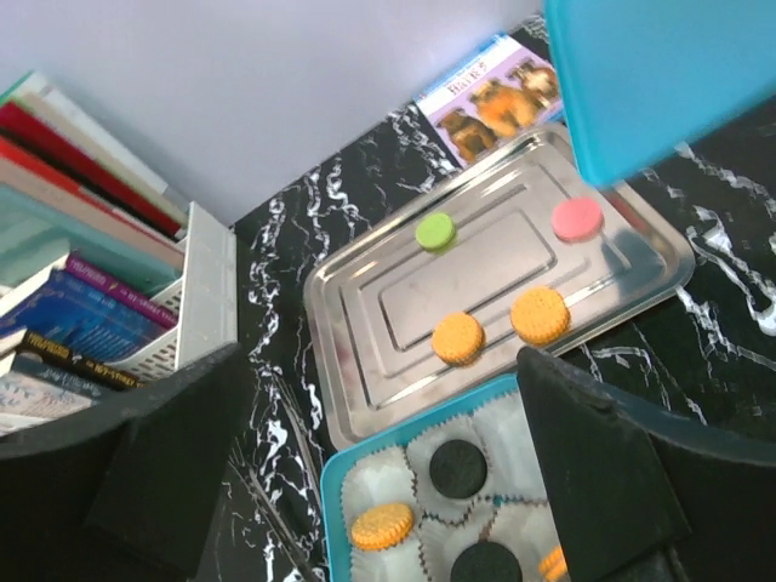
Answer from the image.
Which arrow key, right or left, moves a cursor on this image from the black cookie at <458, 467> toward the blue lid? right
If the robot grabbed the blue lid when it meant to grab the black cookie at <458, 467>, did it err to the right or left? right
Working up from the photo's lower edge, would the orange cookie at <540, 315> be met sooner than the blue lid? yes
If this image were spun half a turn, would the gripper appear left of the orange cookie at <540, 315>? no
